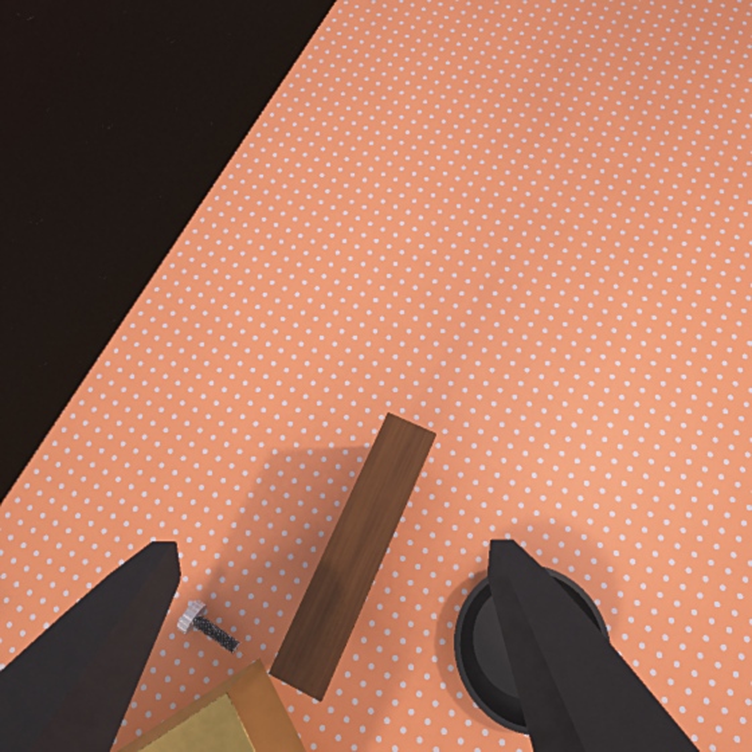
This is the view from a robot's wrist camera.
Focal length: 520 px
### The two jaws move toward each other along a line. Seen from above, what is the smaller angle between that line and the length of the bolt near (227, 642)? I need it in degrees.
31 degrees

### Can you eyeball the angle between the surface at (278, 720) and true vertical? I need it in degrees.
0 degrees

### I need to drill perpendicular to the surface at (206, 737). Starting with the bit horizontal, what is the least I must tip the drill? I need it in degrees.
90 degrees

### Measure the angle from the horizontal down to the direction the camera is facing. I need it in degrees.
75 degrees

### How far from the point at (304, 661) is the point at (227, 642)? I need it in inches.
5 inches

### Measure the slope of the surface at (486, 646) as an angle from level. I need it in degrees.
0 degrees

